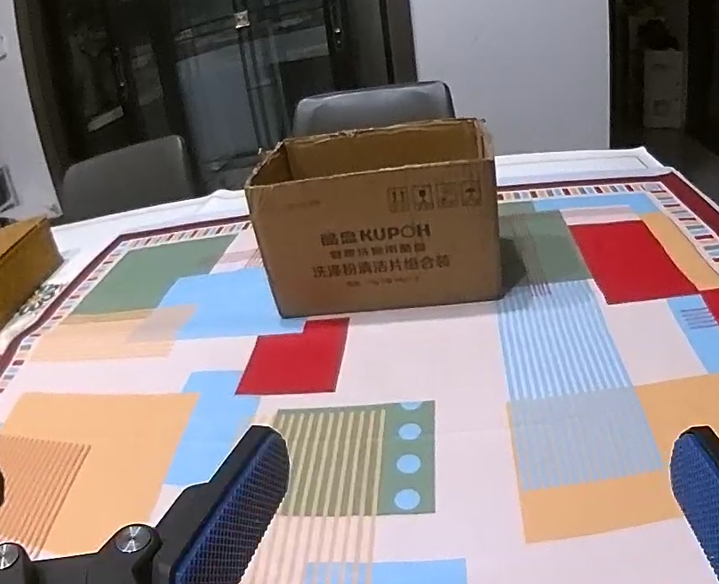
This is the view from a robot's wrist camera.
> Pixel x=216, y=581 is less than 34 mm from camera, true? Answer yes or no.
no
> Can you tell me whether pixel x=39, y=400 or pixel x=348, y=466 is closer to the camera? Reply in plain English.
The nearer one is pixel x=348, y=466.
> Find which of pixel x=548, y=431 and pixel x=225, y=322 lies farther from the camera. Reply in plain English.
Pixel x=225, y=322, by depth.
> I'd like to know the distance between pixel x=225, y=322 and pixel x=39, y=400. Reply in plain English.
I get 250 mm.
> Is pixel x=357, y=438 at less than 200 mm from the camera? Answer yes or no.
no
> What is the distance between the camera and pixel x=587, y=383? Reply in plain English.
Roughly 379 mm from the viewpoint.
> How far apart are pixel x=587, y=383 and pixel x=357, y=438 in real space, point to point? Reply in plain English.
roughly 186 mm
